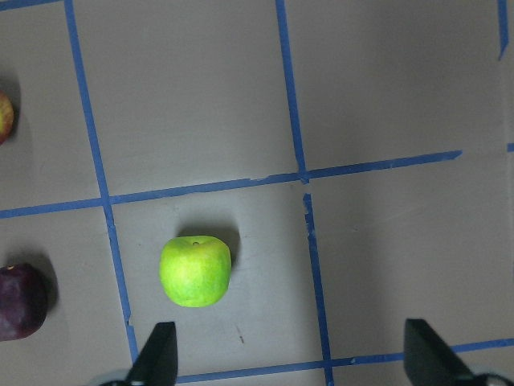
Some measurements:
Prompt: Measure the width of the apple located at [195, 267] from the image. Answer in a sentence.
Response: The apple located at [195, 267] measures 0.073 metres across.

